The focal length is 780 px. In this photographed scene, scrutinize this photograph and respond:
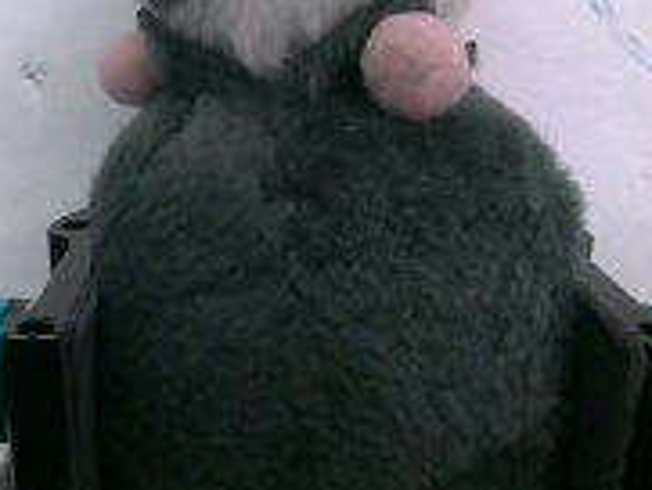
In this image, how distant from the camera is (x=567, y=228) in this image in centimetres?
8.2

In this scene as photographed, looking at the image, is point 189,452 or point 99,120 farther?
point 99,120

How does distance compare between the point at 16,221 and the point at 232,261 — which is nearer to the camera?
the point at 232,261

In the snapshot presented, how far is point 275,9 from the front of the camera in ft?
0.256

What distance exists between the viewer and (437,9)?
0.084m

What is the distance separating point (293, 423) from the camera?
7.3 cm

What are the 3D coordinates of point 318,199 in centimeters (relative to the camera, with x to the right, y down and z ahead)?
(-0.1, -0.4, 7.5)

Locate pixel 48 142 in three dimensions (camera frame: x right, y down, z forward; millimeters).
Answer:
(-46, -17, 125)

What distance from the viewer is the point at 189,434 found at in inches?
2.89

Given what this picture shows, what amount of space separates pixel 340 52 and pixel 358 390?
0.033m

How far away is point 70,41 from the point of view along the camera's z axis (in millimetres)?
128

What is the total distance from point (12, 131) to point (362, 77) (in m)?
0.073

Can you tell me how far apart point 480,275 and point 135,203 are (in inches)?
1.36

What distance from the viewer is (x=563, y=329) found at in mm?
81

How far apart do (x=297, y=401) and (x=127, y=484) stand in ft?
0.062

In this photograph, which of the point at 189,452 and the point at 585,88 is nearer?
the point at 189,452

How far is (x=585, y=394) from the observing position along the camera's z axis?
81 mm

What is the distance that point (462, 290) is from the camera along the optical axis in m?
0.076

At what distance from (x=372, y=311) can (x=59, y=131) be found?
7.5cm

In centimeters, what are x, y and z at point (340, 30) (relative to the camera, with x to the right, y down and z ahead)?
(0.1, -2.2, 7.9)
